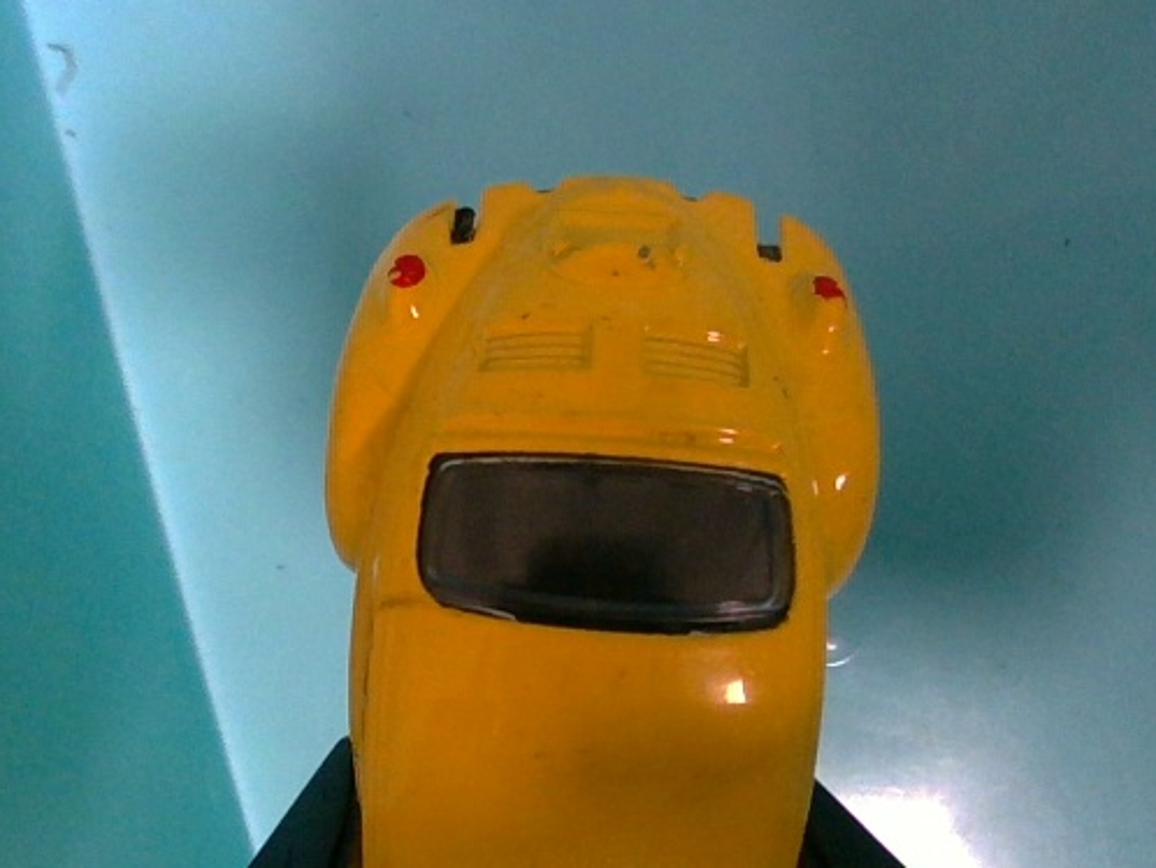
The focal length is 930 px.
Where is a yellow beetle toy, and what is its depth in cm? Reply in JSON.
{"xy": [604, 651], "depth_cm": 6.7}
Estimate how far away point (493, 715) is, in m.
0.068
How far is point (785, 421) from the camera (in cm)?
7.1
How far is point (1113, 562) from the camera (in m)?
0.122
